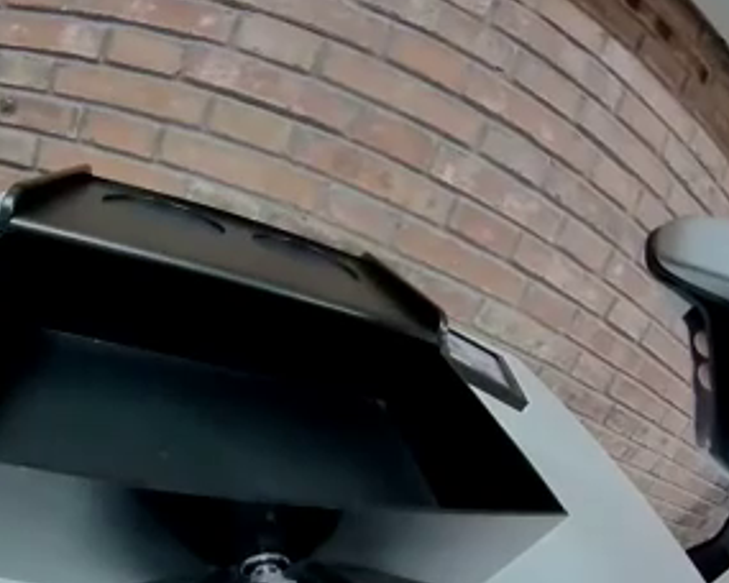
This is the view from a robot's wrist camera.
Q1. How much is the distance from the point at <134, 505> to the point at <21, 113> in centimetres? Roughly is fine. Just the number.
A1. 63

Q2. the depth at the point at <21, 113> in centimetres? Roughly is fine. Just the number.
A2. 41

Q3. Is the camera more than 23 centimeters away from the point at <387, 272>? Answer yes or no.
A3. yes

Q4. Please verify whether the lens is less than 28 centimeters from the point at <241, 121>. Answer yes or no.
A4. no

Q5. dist the point at <428, 106> to the point at <254, 47> in centimetres? Roughly is fine. Just the number.
A5. 24

Q6. Distance of the point at <259, 149> relative to the point at <241, 121> in centimetres? Roughly is fine. Just the number.
A6. 4

